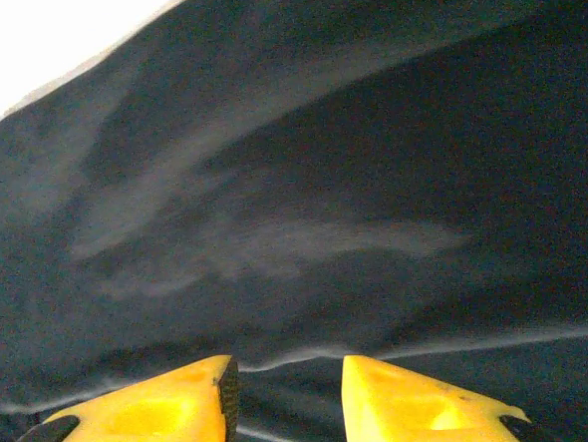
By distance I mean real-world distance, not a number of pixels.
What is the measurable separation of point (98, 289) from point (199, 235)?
0.083 metres

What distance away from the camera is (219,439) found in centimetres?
7.6

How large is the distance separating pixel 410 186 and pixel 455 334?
0.056 m

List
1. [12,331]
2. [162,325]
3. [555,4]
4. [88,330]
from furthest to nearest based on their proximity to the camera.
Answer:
1. [12,331]
2. [88,330]
3. [162,325]
4. [555,4]

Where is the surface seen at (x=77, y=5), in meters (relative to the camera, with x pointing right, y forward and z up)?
(-0.088, 0.157, 0.087)

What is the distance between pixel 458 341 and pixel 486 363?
11 mm

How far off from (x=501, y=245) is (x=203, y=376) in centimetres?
9.7

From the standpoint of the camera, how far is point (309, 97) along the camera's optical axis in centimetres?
13.2

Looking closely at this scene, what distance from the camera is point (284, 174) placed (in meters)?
0.144

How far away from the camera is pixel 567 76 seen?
0.341ft

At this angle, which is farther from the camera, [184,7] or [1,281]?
[1,281]

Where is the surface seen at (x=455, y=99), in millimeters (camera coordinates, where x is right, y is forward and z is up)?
(47, 116, 36)

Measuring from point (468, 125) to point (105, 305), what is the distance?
0.644ft

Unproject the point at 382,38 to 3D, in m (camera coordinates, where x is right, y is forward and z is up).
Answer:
(0.026, 0.118, 0.055)

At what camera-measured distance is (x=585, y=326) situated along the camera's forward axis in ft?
0.395

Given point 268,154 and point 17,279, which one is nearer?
point 268,154

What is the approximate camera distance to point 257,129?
0.469 ft

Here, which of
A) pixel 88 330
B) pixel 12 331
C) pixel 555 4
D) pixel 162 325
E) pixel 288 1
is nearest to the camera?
pixel 555 4

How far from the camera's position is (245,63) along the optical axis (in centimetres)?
13.6

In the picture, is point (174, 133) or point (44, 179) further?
point (44, 179)

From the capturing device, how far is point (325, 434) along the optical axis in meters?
0.177

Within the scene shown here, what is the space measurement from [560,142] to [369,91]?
0.056 meters

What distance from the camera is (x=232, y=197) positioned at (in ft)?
0.514
